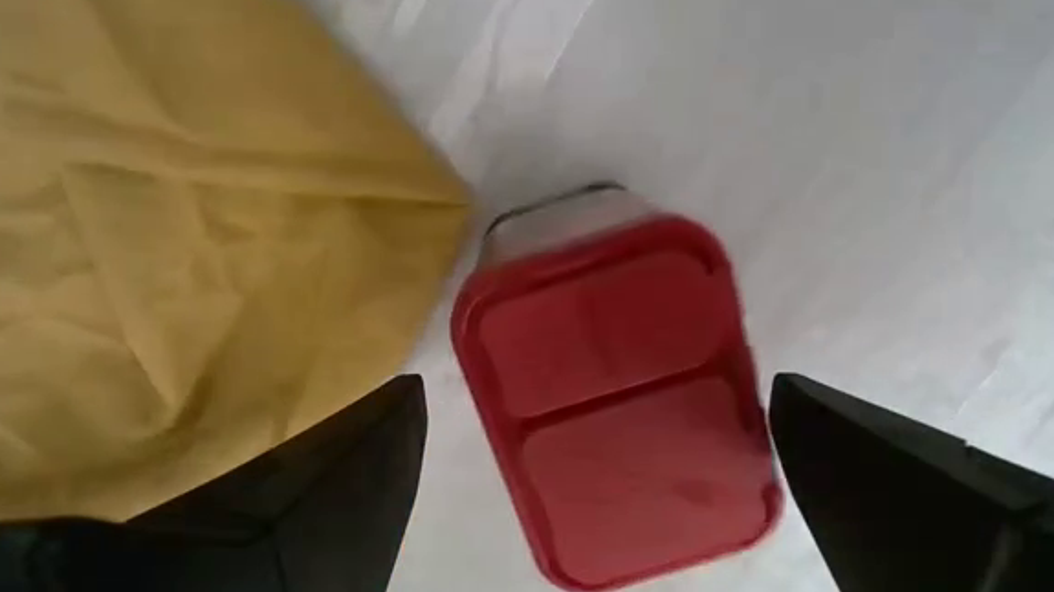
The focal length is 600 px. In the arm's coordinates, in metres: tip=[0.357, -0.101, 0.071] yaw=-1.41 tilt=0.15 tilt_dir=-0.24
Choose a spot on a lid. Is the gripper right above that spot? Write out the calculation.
Lid: at (613, 396)
Where the gripper would land: (606, 399)
Error right in the picture ≈ 0.000 m
Error up in the picture ≈ 0.003 m
Picture right, in the arm's axes = (cos(yaw), sin(yaw)) = (cos(-1.41), sin(-1.41)) = (0.160, -0.987)
Picture up, in the arm's axes = (-sin(yaw), cos(yaw)) = (0.987, 0.160)
Move = error right × picture right + error up × picture up = 0.000 × (0.160, -0.987) + 0.003 × (0.987, 0.160) = (0.003, 0.000) m
Target = tip + move = (0.357, -0.101) + (0.003, 0.000) = (0.360, -0.101) m
Length of the move = √(0.003² + 0.000²) = 0.003 m
Lined up (within 0.02 m)? 0.003 < 0.02, so yes
